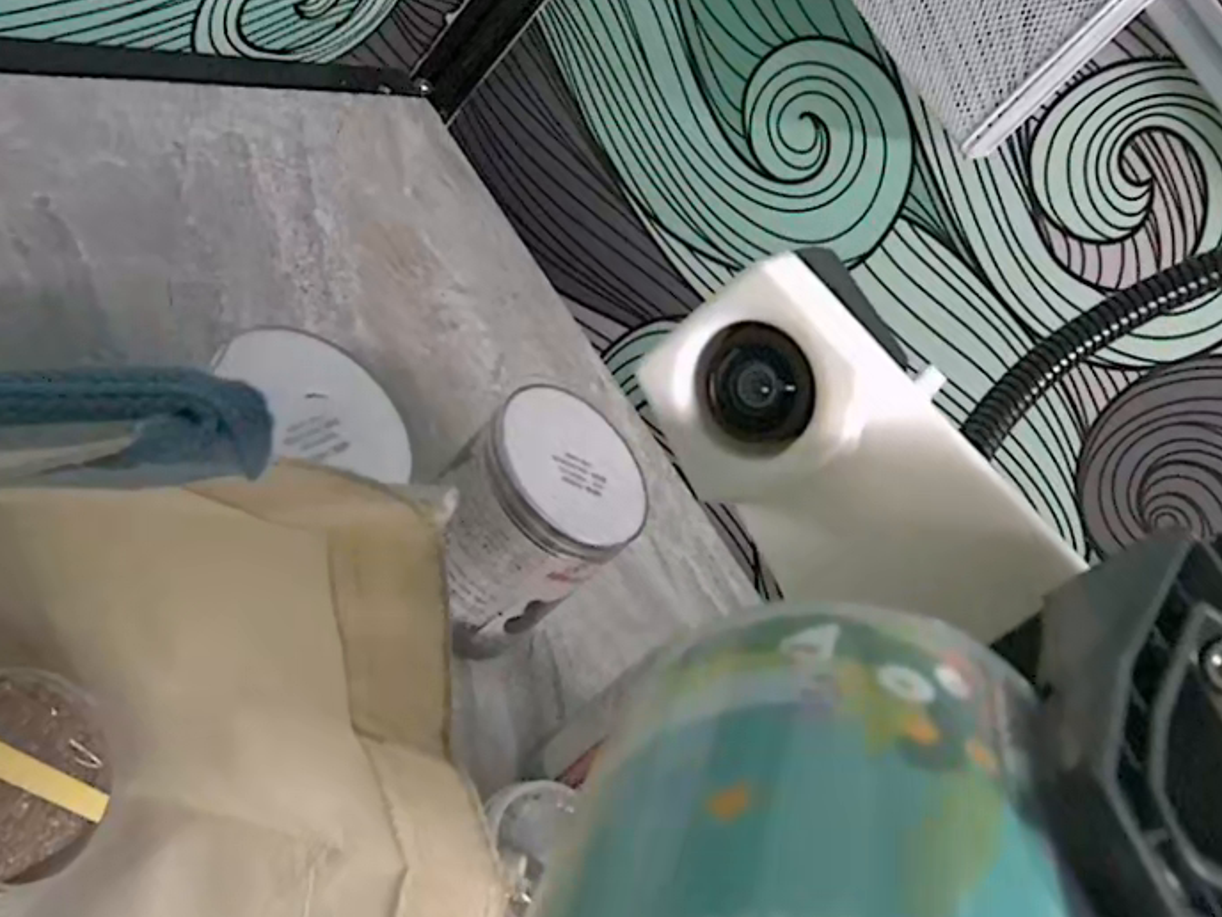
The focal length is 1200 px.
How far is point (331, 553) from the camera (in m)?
0.289
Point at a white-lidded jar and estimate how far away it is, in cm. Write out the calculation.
Position in the image: (549, 480)
Endpoints: (462, 449), (578, 586)
Size in pixels = sqrt((578 - 462)^2 + (586 - 449)^2) = 180 px
Physical size ≈ 7.9 cm
Distance = focal length * physical size / size in pixels = 1200 * 7.9 / 180 = 52.7 cm
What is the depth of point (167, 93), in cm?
65.1
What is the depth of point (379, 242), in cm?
71.5
